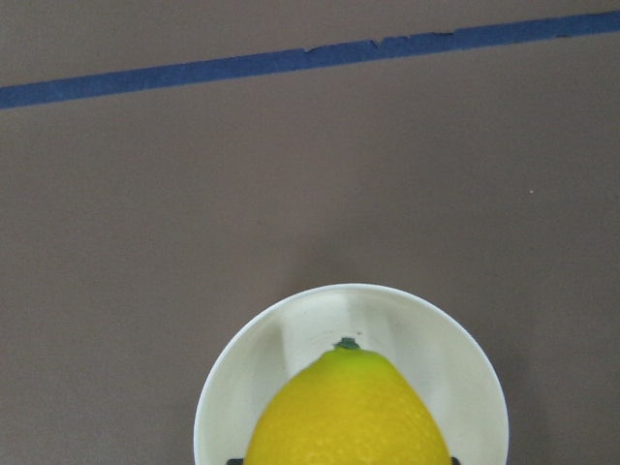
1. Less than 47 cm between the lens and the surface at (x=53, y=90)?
Yes.
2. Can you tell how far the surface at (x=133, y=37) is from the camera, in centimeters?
Approximately 21.9 cm.
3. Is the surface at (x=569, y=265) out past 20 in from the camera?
No.
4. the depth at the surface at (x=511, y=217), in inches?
9.0 in, roughly.
